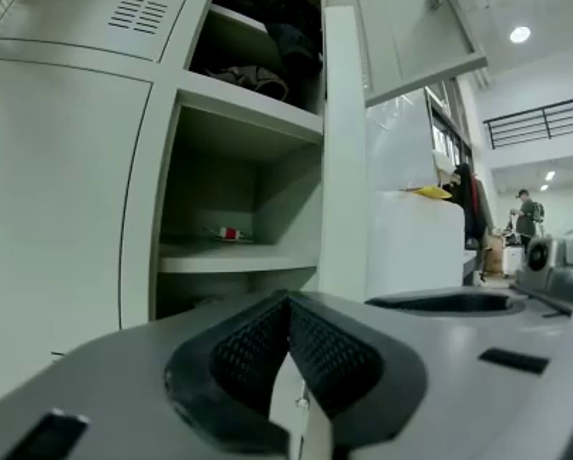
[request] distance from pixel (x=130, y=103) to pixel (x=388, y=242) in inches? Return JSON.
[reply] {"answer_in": 17.7}
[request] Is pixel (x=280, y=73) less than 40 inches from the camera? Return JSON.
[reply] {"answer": true}
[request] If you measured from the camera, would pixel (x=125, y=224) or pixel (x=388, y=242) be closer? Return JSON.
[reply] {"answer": "pixel (x=125, y=224)"}
